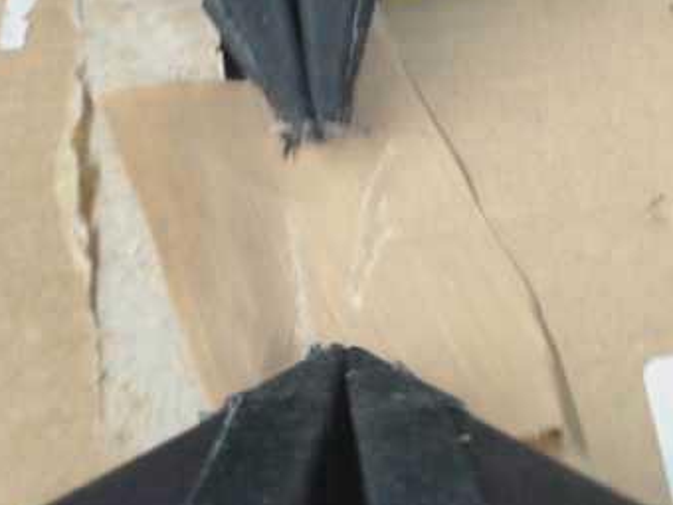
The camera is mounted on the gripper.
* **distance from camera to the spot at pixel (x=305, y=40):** 17.7 centimetres
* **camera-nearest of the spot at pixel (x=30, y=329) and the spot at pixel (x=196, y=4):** the spot at pixel (x=30, y=329)
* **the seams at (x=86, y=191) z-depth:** 19.2 centimetres
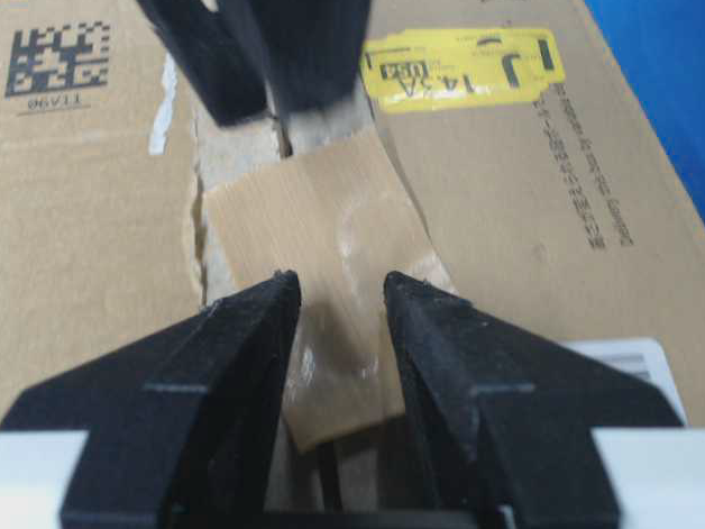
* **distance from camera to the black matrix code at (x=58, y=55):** 22.1 centimetres
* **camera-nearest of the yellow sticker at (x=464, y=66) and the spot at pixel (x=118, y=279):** the spot at pixel (x=118, y=279)
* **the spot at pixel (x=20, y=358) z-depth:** 16.6 centimetres
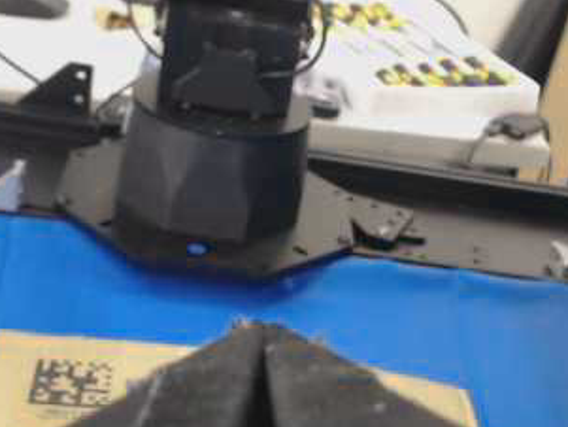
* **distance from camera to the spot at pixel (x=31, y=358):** 48.3 centimetres
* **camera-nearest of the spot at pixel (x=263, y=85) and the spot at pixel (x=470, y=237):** the spot at pixel (x=263, y=85)
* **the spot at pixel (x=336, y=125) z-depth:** 121.0 centimetres
